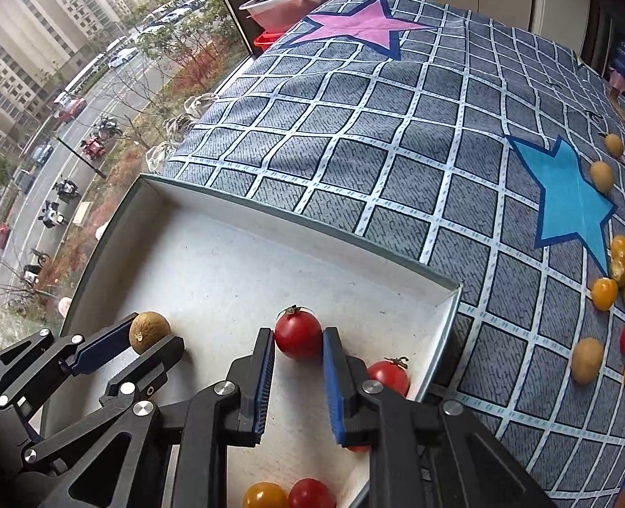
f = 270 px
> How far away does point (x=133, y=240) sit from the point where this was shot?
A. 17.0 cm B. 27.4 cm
A. 17.0 cm
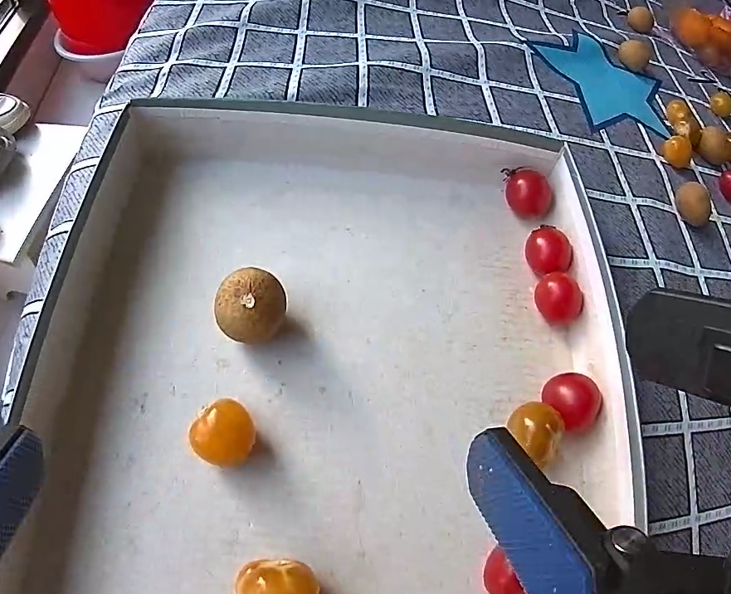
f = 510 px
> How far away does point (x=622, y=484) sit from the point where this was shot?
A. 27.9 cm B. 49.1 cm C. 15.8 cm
C. 15.8 cm
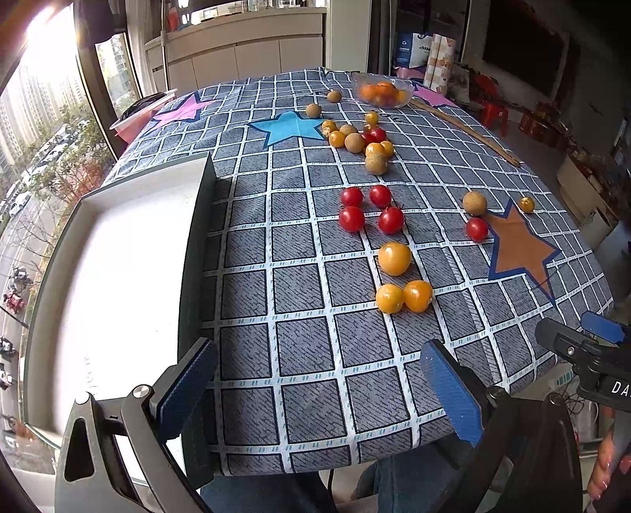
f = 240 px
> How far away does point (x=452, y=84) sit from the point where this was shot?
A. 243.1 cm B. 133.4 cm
B. 133.4 cm
